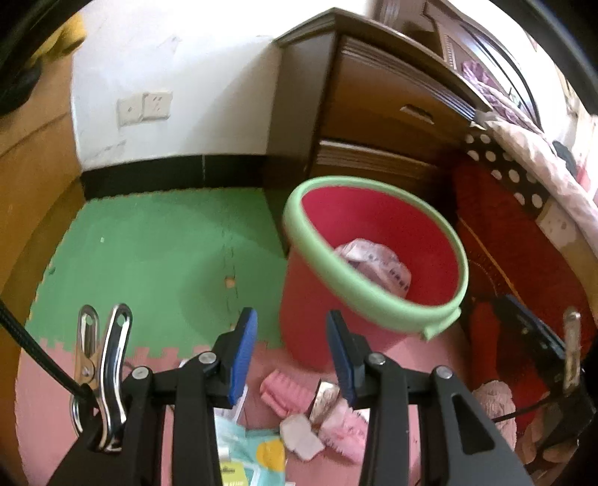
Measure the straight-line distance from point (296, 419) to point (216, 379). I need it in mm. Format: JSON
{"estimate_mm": 265}
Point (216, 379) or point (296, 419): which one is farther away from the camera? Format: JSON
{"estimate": "point (296, 419)"}
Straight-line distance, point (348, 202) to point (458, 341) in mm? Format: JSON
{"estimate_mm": 462}
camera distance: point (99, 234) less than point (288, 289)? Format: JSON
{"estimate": false}
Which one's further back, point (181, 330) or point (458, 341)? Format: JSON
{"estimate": "point (458, 341)"}
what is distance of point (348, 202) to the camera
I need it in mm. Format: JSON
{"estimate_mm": 346}
